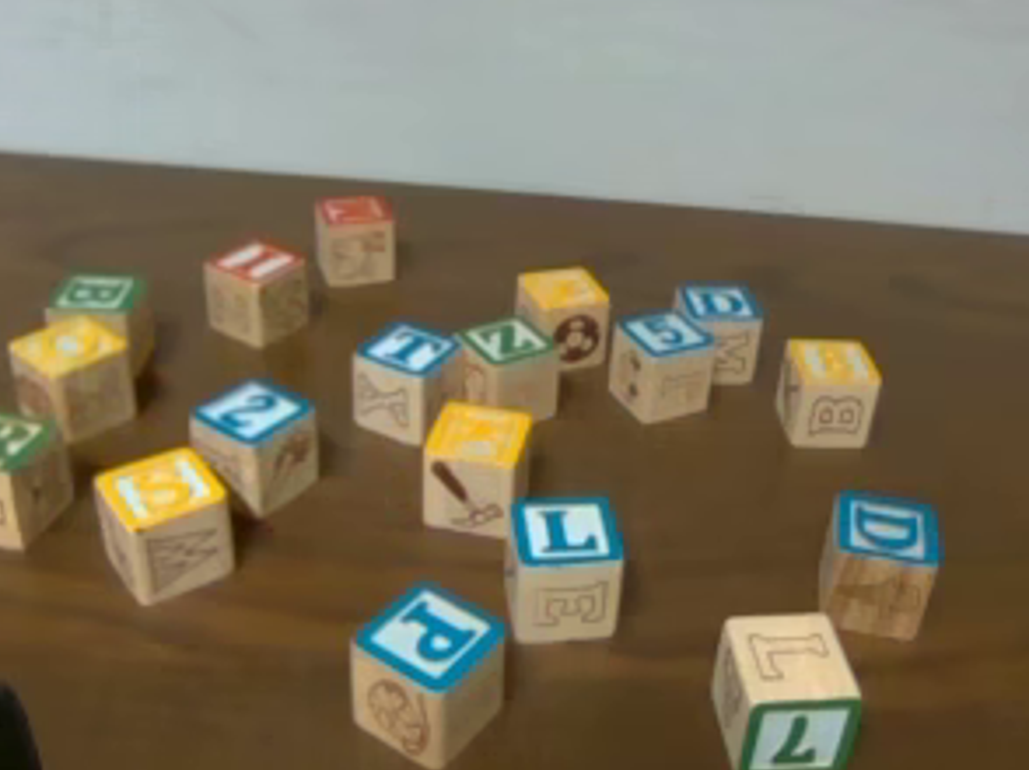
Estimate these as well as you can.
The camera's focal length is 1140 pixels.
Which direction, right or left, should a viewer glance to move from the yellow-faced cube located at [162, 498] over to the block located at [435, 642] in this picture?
right
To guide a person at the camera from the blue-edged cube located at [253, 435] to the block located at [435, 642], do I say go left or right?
right
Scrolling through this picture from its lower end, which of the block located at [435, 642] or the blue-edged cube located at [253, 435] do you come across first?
the block
